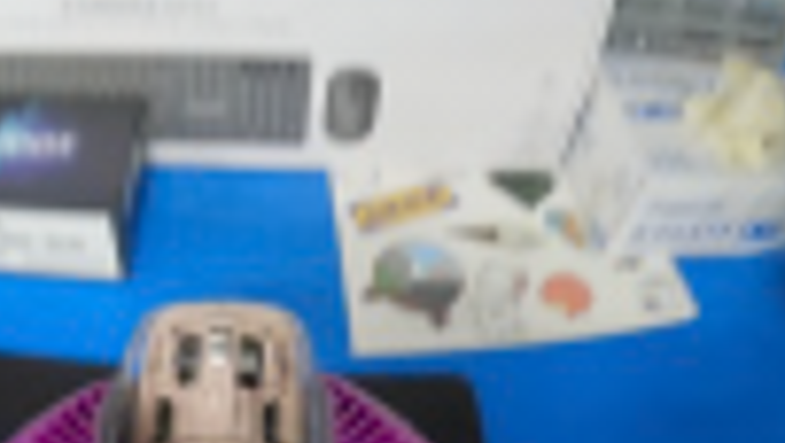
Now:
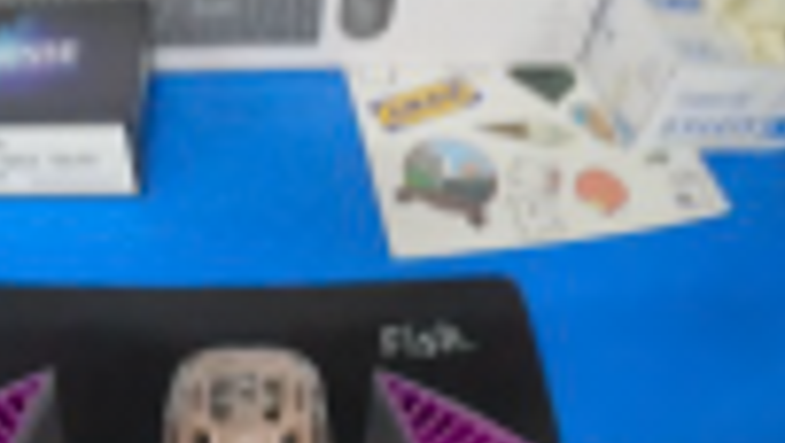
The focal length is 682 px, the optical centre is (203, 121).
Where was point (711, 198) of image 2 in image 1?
[679, 302]
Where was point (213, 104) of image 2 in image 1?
[201, 198]
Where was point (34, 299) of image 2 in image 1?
[19, 366]
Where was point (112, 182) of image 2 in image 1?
[98, 266]
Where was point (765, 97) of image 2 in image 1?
[741, 202]
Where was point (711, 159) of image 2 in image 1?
[683, 263]
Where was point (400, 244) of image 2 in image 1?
[361, 341]
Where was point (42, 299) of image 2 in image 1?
[26, 366]
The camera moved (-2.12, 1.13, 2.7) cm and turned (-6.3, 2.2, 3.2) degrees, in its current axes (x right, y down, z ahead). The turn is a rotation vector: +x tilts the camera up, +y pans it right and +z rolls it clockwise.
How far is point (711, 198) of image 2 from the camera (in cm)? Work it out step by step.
Match in image 1: (679, 302)
Lens distortion: too large to triangulate
Depth ≈ 30.4 cm
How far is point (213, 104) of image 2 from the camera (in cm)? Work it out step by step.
Match in image 1: (201, 198)
Lens distortion: small
Corrected for the turn = (201, 198) rotated by (6.3, -2.2, -3.2) degrees = (177, 123)
Parallax in x = 177 − 213 = -36 px
Pixels from centre = 177 − 203 = -26 px
Depth = (focal length × move right − pixels from centre × move ahead) ÷ parallax = (682 × (-2.12) − (-26) × 2.7) ÷ (-36) = (-1445.84 − (-70.2)) ÷ (-36) = -1375.64 ÷ (-36) = 38.2 cm
